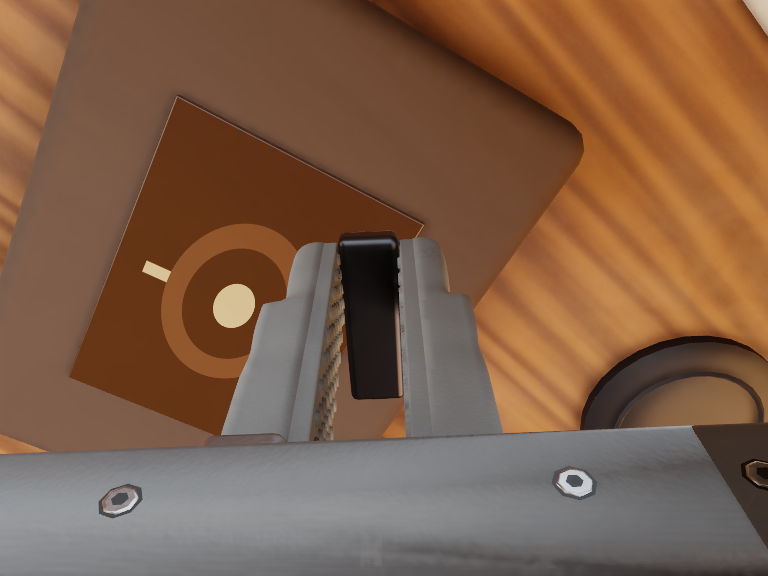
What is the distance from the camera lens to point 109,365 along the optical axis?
0.390 metres

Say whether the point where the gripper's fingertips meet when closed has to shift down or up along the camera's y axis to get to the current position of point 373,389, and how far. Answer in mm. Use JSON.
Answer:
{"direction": "down", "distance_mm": 32}

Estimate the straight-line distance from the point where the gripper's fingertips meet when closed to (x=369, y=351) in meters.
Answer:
0.021

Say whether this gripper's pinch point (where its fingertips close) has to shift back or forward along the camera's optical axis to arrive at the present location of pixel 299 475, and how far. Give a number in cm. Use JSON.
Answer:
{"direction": "back", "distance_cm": 9.1}

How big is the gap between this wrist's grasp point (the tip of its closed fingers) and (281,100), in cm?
18.2

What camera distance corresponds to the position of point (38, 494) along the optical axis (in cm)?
7.2

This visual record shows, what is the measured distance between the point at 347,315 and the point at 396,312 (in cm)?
1.3

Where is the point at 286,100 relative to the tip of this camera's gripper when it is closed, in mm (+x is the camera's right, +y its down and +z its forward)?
(-45, -90, 151)

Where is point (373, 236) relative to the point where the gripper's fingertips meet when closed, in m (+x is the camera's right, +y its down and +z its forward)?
(0.001, -0.009, -0.010)

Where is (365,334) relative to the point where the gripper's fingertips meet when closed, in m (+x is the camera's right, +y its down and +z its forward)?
(-0.001, 0.016, 0.002)

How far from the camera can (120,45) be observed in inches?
11.92

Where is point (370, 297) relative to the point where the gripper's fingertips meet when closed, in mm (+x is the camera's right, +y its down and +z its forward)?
(0, 6, -3)

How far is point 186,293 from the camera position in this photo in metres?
0.365

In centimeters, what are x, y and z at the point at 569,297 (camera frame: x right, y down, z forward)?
(12.0, 0.6, 40.9)

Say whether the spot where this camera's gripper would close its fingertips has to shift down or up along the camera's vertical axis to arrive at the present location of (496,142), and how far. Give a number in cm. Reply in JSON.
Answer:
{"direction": "up", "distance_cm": 7.1}

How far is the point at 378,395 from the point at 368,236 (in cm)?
4.8

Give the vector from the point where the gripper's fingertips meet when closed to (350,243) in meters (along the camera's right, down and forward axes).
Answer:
(-0.005, -0.007, -0.010)

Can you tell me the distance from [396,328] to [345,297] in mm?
16

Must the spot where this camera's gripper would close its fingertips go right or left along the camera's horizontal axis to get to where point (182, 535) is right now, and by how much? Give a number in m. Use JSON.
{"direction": "left", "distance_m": 0.018}

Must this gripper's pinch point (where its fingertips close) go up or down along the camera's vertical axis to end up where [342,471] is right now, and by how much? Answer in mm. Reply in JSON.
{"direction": "down", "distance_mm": 25}
